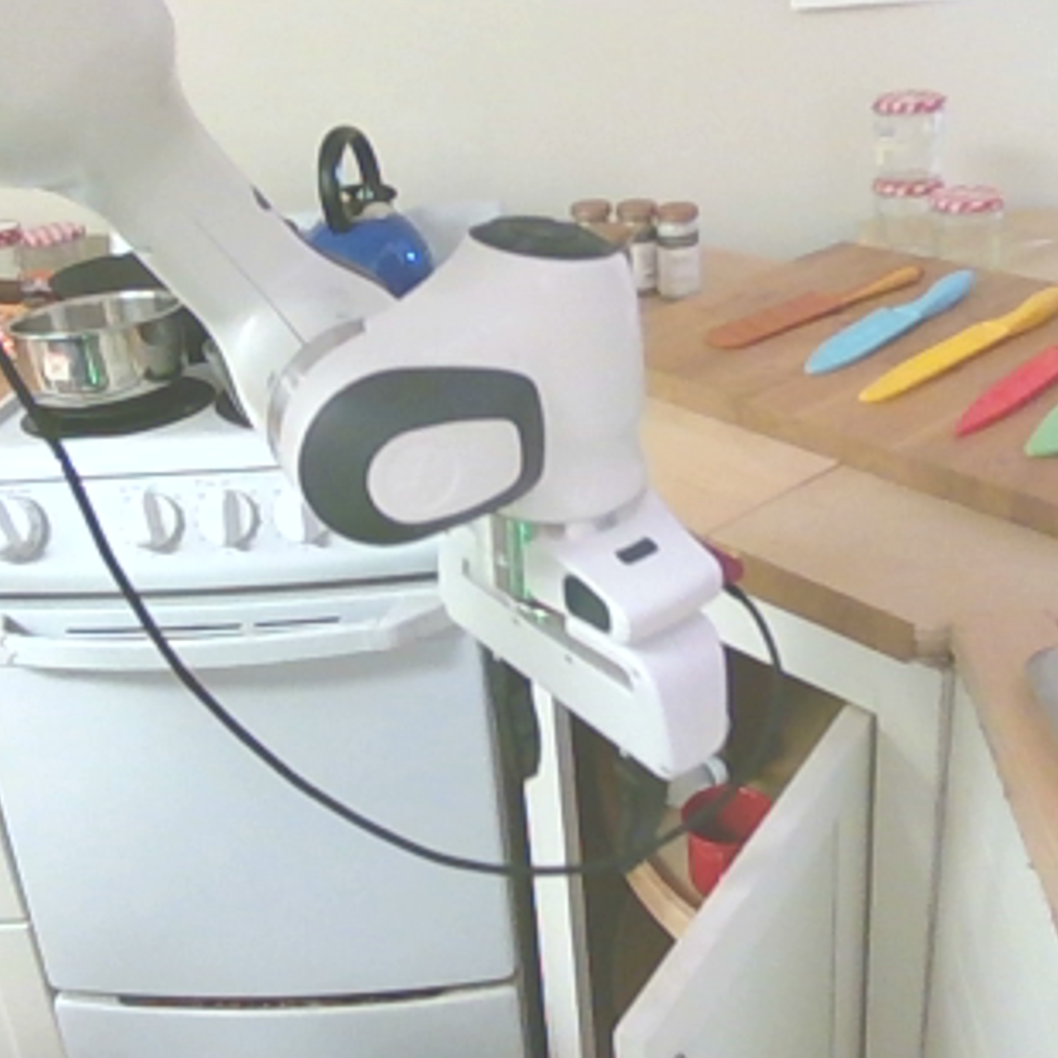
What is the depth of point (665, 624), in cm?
62.1
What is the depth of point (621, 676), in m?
0.655
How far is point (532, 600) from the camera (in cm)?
67.6
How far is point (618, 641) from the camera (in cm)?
63.0
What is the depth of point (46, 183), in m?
0.496
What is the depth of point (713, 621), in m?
0.641
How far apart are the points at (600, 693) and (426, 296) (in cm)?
22.3
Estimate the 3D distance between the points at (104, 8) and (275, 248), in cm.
19.5
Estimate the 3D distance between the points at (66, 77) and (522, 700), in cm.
44.1
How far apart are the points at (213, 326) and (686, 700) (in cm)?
28.9
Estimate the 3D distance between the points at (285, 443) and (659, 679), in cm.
20.2
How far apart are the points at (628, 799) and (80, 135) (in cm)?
43.0
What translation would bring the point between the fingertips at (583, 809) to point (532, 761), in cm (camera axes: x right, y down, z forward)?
-2.9, -2.2, 2.1
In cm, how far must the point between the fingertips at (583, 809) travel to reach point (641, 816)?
6.2
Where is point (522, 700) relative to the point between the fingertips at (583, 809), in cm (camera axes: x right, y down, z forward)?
-3.5, -6.3, -0.1
